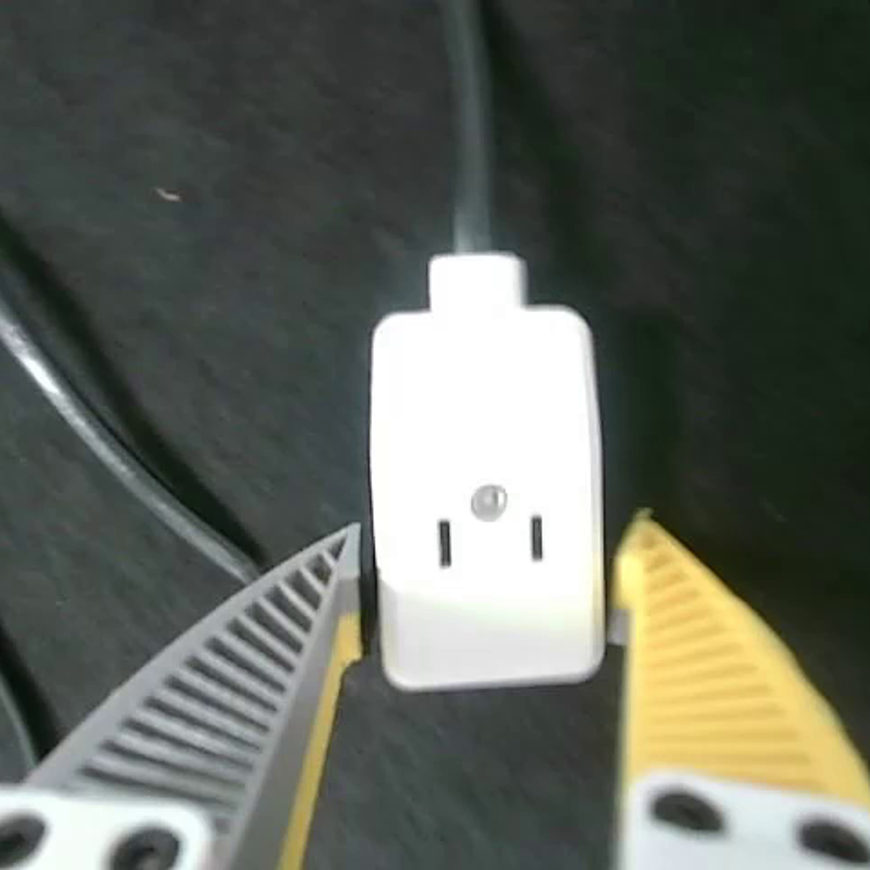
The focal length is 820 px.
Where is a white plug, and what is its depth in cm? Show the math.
Position in the image: (483, 426)
Endpoints: (475, 253), (496, 684)
Apparent span = sqrt((496 - 475)**2 + (684 - 253)**2) = 432 px
Physical span ~ 5.8 cm
Distance from the camera = focal length * physical span / apparent span = 820 * 5.8 / 432 = 11.0 cm
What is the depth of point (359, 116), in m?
0.133
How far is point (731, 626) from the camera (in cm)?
9.8
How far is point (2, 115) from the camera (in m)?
0.153
